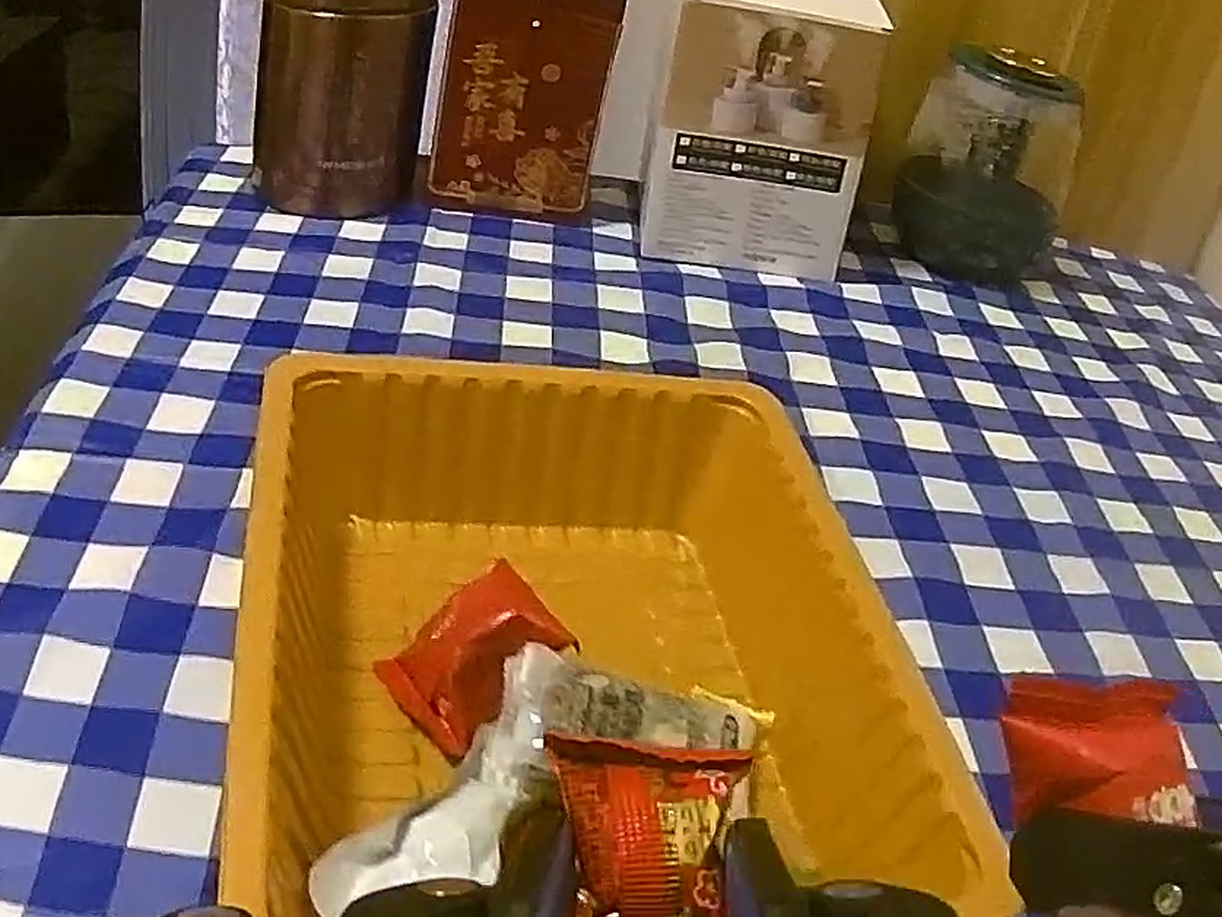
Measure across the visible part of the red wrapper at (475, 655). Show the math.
Physical size ≈ 6.2 cm
Endpoints: (407, 719), (539, 598)
Apparent size = √((539 − 407)² + (719 − 598)²) = 179 px
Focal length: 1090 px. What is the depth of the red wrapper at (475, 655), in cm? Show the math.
Depth = focal length × physical size ÷ apparent size = 1090 × 6.2 ÷ 179 = 37.8 cm
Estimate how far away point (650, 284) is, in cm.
66.3
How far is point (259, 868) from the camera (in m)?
0.243
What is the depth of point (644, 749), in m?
0.158
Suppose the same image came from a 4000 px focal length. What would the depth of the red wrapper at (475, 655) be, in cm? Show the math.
Depth = focal length × physical size ÷ apparent size = 4000 × 6.2 ÷ 179 = 138.5 cm
